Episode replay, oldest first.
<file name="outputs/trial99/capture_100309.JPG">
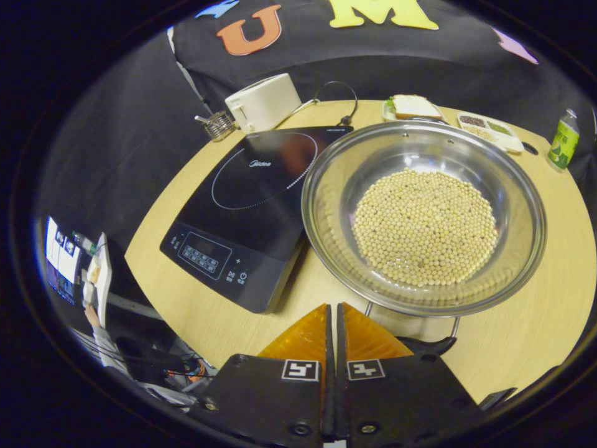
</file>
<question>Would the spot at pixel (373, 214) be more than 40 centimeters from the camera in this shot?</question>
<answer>nope</answer>
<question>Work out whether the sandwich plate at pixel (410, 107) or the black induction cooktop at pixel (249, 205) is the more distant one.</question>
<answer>the sandwich plate</answer>
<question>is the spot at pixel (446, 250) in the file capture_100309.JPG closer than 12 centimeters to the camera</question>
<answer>nope</answer>
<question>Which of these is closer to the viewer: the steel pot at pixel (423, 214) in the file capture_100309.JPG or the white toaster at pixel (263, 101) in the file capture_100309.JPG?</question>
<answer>the steel pot</answer>
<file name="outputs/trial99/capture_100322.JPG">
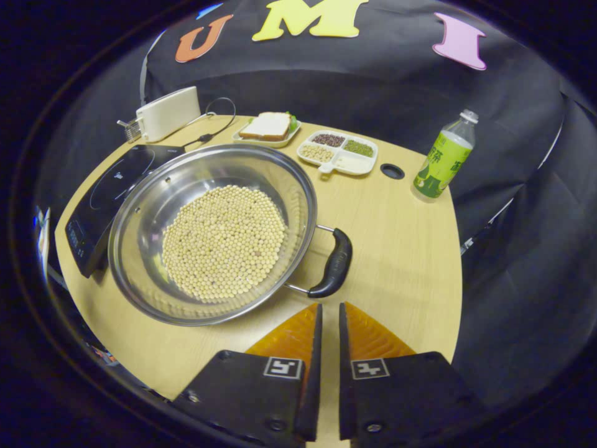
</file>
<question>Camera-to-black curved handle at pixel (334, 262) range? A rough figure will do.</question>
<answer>17 centimeters</answer>
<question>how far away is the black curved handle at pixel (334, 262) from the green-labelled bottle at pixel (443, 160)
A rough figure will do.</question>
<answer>25 centimeters</answer>
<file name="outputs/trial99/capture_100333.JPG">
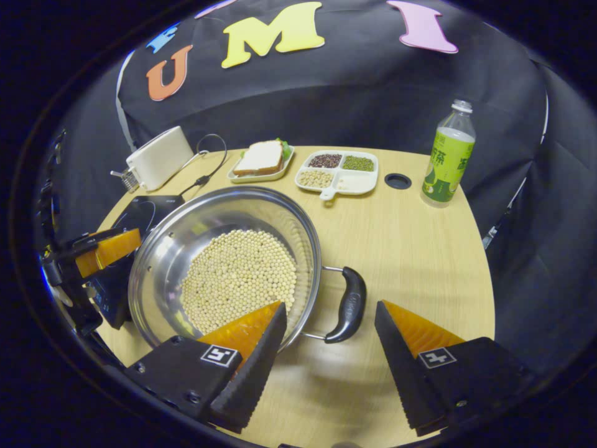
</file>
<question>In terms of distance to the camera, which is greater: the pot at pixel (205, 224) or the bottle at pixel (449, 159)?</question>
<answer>the pot</answer>
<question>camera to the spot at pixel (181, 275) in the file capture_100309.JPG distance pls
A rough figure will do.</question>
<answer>30 centimeters</answer>
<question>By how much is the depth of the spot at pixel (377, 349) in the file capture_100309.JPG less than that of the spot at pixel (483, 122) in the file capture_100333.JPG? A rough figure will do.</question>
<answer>24 centimeters</answer>
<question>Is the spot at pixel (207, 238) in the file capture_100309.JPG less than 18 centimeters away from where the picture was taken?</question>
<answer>nope</answer>
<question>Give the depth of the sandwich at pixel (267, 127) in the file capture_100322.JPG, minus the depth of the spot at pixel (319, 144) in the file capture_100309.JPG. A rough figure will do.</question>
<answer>12 centimeters</answer>
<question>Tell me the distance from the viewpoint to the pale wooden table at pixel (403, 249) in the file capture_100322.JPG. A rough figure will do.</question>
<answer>25 centimeters</answer>
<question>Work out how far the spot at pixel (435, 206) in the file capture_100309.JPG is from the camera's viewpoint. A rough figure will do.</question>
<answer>21 centimeters</answer>
